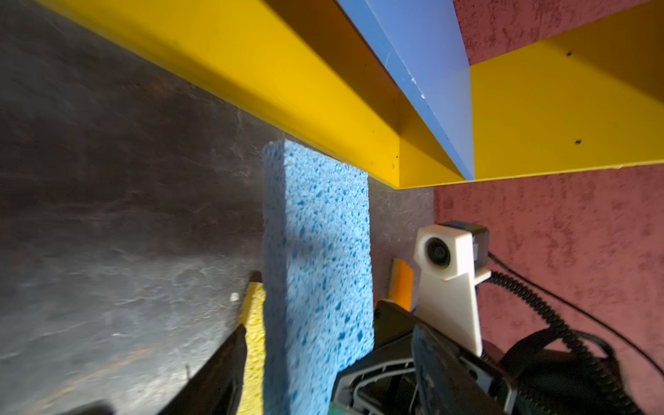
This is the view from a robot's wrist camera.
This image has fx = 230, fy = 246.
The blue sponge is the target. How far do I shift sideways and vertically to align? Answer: 0.5 cm left and 1.6 cm up.
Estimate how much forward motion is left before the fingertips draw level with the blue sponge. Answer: Around 1.8 cm to go.
